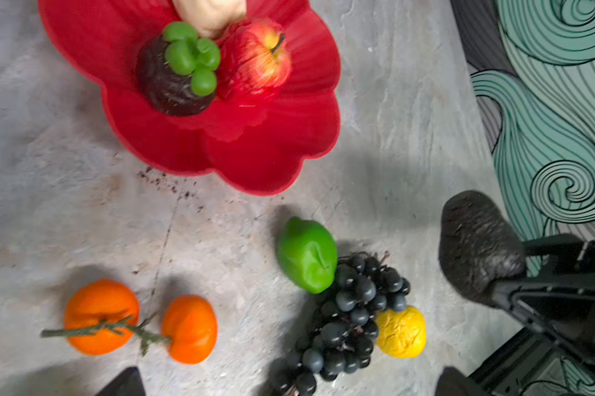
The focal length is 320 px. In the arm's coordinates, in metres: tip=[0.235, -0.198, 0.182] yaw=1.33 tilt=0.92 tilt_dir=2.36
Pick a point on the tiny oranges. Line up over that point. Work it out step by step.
Tiny oranges: pixel (189, 329)
Spot straight below the gripper: (162, 338)
Gap right in the image ~ 0.014 m
Gap up in the image ~ 0.006 m
Image right, in the arm's axes = (cos(yaw), sin(yaw)) = (cos(1.33), sin(1.33)) = (0.238, 0.971)
Image up, in the arm's axes = (-sin(yaw), cos(yaw)) = (-0.971, 0.238)
Move = gap right * image right + gap up * image up = 0.014 * (0.238, 0.971) + 0.006 * (-0.971, 0.238) = (-0.002, 0.015) m
New position = tip + move = (0.235, -0.198) + (-0.002, 0.015) = (0.233, -0.183) m
Distance to move = sqrt((-0.002)**2 + 0.015**2) = 0.015 m
Already lined up (within 0.02 m)? 0.015 < 0.02, so yes
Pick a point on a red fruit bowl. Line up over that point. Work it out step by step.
Red fruit bowl: pixel (89, 8)
Spot straight below the gripper: (162, 338)
Gap right in the image ~ -0.072 m
Gap up in the image ~ 0.210 m
Image right, in the arm's axes = (cos(yaw), sin(yaw)) = (cos(1.33), sin(1.33)) = (0.238, 0.971)
Image up, in the arm's axes = (-sin(yaw), cos(yaw)) = (-0.971, 0.238)
Move = gap right * image right + gap up * image up = -0.072 * (0.238, 0.971) + 0.210 * (-0.971, 0.238) = (-0.221, -0.020) m
New position = tip + move = (0.235, -0.198) + (-0.221, -0.020) = (0.014, -0.218) m
Distance to move = sqrt((-0.221)**2 + (-0.020)**2) = 0.222 m
Already lined up (within 0.02 m)? 0.222 >= 0.02, so no
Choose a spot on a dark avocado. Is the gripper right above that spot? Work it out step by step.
Dark avocado: pixel (477, 246)
Spot straight below the gripper: (162, 338)
Gap right in the image ~ 0.168 m
Gap up in the image ~ 0.054 m
Image right, in the arm's axes = (cos(yaw), sin(yaw)) = (cos(1.33), sin(1.33)) = (0.238, 0.971)
Image up, in the arm's axes = (-sin(yaw), cos(yaw)) = (-0.971, 0.238)
Move = gap right * image right + gap up * image up = 0.168 * (0.238, 0.971) + 0.054 * (-0.971, 0.238) = (-0.012, 0.176) m
New position = tip + move = (0.235, -0.198) + (-0.012, 0.176) = (0.223, -0.022) m
Distance to move = sqrt((-0.012)**2 + 0.176**2) = 0.176 m
Lined up (within 0.02 m)? 0.176 >= 0.02, so no
